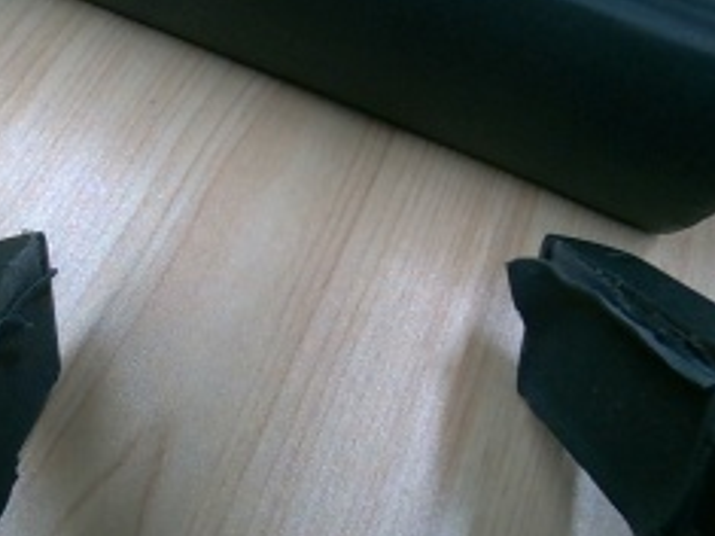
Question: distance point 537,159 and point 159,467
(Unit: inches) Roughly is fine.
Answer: 3

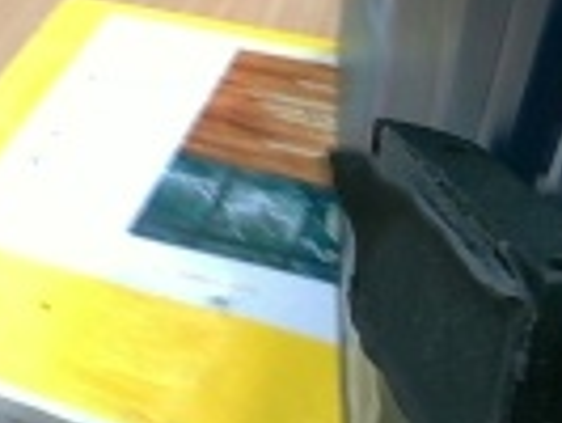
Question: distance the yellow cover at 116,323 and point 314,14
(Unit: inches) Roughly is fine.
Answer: 9

